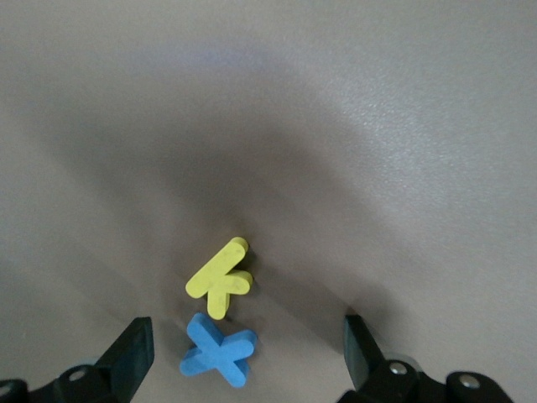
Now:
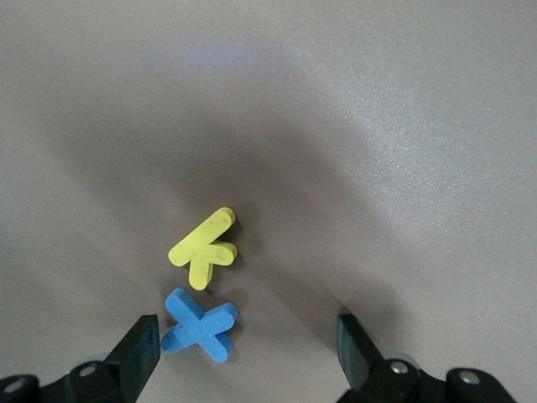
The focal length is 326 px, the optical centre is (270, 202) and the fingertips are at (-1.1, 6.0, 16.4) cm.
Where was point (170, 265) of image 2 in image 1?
[188, 295]
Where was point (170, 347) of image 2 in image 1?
[190, 370]
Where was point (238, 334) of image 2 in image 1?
[254, 356]
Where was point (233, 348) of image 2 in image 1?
[253, 370]
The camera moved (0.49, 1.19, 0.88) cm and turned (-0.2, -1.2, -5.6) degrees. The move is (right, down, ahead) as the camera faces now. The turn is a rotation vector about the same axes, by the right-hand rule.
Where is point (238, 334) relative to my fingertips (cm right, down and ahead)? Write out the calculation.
Match in image 1: (254, 356)
Lens distortion: small
With the camera's turn undone = (254, 356) rotated by (0.2, 1.2, 5.6) degrees = (246, 352)
Shift in y = 352 - 334 = 18 px
Pixels from centre = 352 - 202 = 150 px
Depth = (focal length * move down - pixels from centre * move ahead) / shift = (326 * 1.19 - 150 * 0.88) / 18 = (387.94 - 132) / 18 = 255.94 / 18 = 14.2 cm
Right of the camera = (x - centre x) * depth / focal length = (238 - 270) * 14.2 / 326 = -1.4 cm
Down from the camera = (y - centre y) * depth / focal length = (334 - 202) * 14.2 / 326 = 5.7 cm
Offset = (right, down, depth) - fingertips = (-1.4, 5.7, 14.2) - (-1.1, 6.0, 16.4) = (-0.3, -0.3, -2.2) cm
Between the fingers? yes
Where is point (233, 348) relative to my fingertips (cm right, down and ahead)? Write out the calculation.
Match in image 1: (253, 370)
Lens distortion: small, but the point shifts too little to triangulate reliably
Depth by eye ≈ 14.8 cm
Right of the camera = (x - centre x) * depth / focal length = (233 - 270) * 14.8 / 326 = -1.7 cm
Down from the camera = (y - centre y) * depth / focal length = (348 - 202) * 14.8 / 326 = 6.6 cm
Offset = (right, down, depth) - fingertips = (-1.7, 6.6, 14.8) - (-1.1, 6.0, 16.4) = (-0.6, 0.6, -1.6) cm
Between the fingers? yes
